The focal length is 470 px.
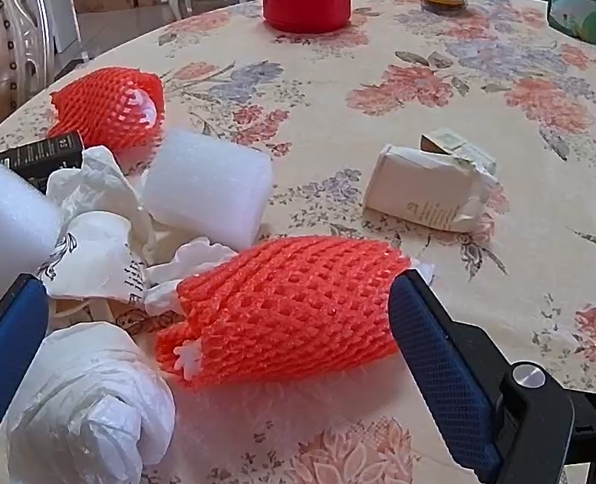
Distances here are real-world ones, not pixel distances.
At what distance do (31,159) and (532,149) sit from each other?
0.448m

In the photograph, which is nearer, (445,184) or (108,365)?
(108,365)

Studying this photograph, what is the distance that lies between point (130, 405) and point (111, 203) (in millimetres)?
142

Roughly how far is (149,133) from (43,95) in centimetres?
23.2

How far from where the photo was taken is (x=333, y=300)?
0.216 meters

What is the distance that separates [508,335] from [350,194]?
0.540 ft

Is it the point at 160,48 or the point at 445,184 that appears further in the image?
the point at 160,48

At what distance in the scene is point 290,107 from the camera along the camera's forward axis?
47.3cm

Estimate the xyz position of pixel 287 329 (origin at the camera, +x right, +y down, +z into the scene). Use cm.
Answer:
(-0.4, 3.9, 20.9)

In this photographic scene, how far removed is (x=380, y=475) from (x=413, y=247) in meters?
0.162

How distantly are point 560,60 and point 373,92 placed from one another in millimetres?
339

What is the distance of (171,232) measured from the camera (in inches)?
10.88

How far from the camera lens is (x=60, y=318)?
22.7cm

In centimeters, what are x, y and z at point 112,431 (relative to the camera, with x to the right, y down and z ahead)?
(-6.2, 7.0, 15.1)

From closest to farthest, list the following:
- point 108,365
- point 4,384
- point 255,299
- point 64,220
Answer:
point 4,384 < point 108,365 < point 255,299 < point 64,220

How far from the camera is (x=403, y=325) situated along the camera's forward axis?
11.7cm

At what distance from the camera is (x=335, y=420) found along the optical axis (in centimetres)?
22.8

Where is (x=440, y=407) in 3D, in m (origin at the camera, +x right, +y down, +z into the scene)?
(0.031, 0.036, 0.094)

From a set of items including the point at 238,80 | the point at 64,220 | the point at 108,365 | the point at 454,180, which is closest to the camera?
the point at 108,365

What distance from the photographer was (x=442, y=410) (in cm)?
9.2

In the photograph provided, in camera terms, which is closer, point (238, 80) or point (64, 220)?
point (64, 220)

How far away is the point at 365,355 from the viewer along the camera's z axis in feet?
0.744

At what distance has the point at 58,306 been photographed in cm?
22.6
